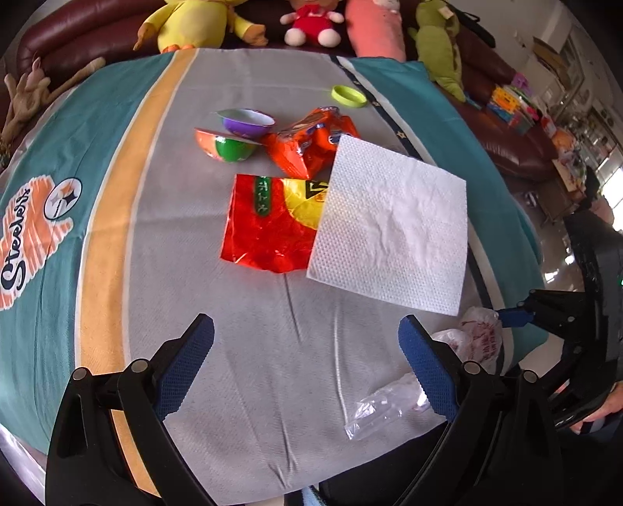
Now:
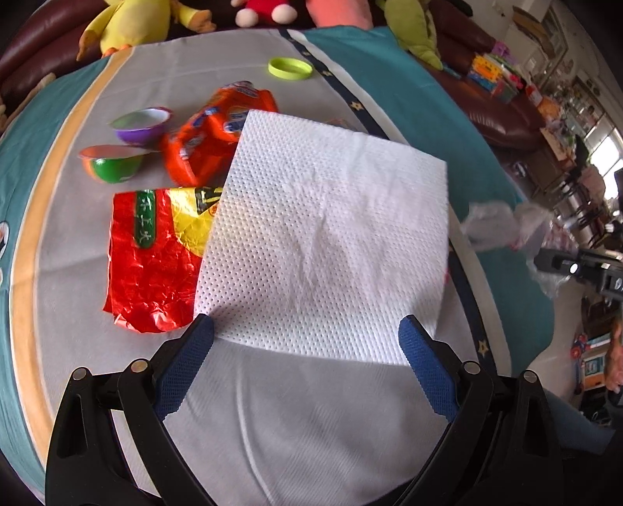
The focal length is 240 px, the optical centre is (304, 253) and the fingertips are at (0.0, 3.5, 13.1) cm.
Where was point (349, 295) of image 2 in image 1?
[407, 261]
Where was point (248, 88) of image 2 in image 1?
[338, 113]
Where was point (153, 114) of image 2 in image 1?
[251, 115]
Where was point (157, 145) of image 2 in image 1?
[262, 140]
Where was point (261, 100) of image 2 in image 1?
[346, 123]
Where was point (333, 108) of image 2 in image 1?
[384, 134]
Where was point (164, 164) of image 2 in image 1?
[270, 156]
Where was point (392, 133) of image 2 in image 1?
[426, 158]
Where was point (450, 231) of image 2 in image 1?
[468, 226]
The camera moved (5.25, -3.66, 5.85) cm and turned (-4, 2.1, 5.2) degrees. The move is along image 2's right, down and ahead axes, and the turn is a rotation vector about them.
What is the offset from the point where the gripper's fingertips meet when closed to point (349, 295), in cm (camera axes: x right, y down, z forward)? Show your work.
Match in image 1: (407, 261)
Lens distortion: small
Corrected for the turn = (407, 261) rotated by (4, -2.1, -5.2) degrees = (396, 235)
Shift in y = 235 - 295 = -60 px
Pixels from centre = 235 - 253 = -18 px
Depth = (focal length × move down - pixels from centre × move ahead) / shift = (240 × (-3.66) - (-18) × 5.85) / (-60) = (-878.4 - (-105.3)) / (-60) = -773.1 / (-60) = 12.9 cm
Right of the camera = (x - centre x) × depth / focal length = (349 - 304) × 12.9 / 240 = 2.4 cm
Down from the camera = (y - centre y) × depth / focal length = (295 - 253) × 12.9 / 240 = 2.3 cm
From the fingertips = (right, down, depth) - fingertips = (2.4, 2.3, 12.9) - (0.0, 3.5, 13.1) = (2.4, -1.2, -0.2) cm
Between the fingers? maybe
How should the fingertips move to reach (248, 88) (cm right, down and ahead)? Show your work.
Match in image 1: (338, 113)
Lens distortion: too large to triangulate
Depth by eye ≈ 14.1 cm
Right of the camera ≈ -4.1 cm
Down from the camera ≈ -12.0 cm
From the fingertips = (right, down, depth) - fingertips = (-4.1, -12.0, 14.1) - (0.0, 3.5, 13.1) = (-4.1, -15.5, 1.0) cm
Between the fingers? no
